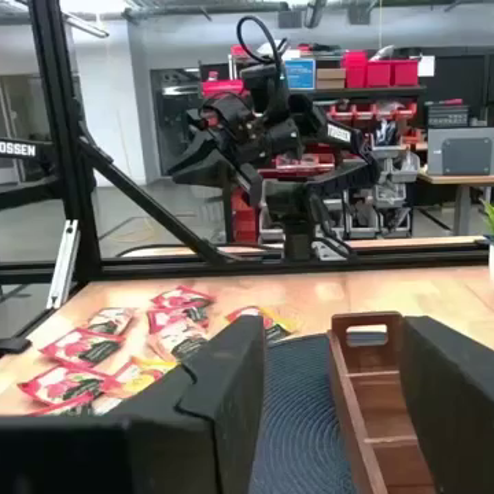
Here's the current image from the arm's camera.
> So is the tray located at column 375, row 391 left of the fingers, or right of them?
The tray located at column 375, row 391 lies to the gripper's right.
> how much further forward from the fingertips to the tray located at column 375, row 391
To be level with the tray located at column 375, row 391, the gripper must still advance 20.5 cm.
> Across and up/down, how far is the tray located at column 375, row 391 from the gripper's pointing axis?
To center the tray located at column 375, row 391 on the tool axis, the gripper moves 6.1 cm right and 18.2 cm down.
